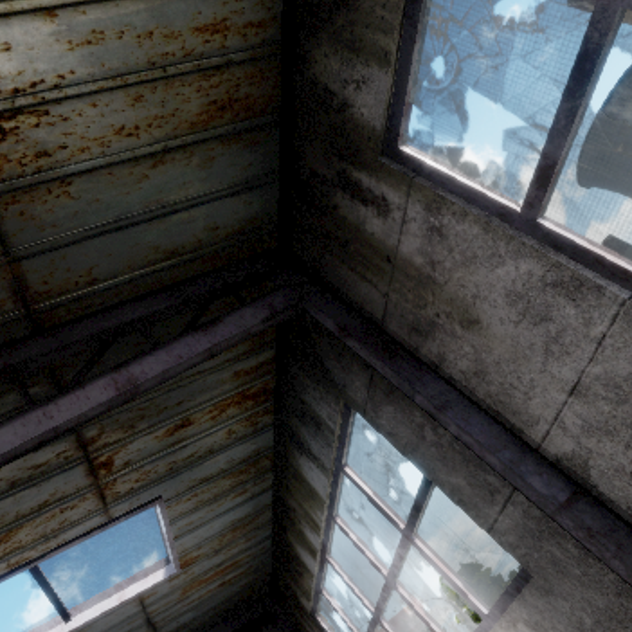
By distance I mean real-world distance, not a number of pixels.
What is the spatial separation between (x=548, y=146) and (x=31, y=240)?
10.3 feet

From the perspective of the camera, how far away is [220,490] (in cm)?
714

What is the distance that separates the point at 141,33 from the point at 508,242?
96.2 inches

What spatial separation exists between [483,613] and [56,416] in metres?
4.02

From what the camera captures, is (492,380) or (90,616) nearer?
(492,380)

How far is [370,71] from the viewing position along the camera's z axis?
138 inches

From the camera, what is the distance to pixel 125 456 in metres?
5.65

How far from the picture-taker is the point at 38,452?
4919 millimetres

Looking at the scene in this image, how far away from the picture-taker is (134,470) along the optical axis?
5.87m

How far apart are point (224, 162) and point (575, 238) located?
2.47m

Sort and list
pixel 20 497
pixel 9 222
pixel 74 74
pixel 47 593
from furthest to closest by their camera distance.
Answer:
pixel 47 593, pixel 20 497, pixel 9 222, pixel 74 74

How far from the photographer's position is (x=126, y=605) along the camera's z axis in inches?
298

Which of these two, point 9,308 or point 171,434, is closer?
point 9,308

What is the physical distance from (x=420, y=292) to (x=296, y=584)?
674cm

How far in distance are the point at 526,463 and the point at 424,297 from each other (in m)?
1.23

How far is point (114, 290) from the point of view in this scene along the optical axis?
173 inches

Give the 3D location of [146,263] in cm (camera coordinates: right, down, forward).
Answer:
(-133, -40, 441)

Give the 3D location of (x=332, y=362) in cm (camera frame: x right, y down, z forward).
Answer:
(13, 44, 524)

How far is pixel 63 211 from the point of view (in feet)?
12.4

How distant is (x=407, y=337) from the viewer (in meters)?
4.25

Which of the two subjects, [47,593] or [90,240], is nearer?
[90,240]

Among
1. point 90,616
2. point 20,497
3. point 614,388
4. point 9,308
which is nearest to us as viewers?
point 614,388

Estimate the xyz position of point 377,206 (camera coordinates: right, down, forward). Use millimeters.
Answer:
(394, -724, 3932)
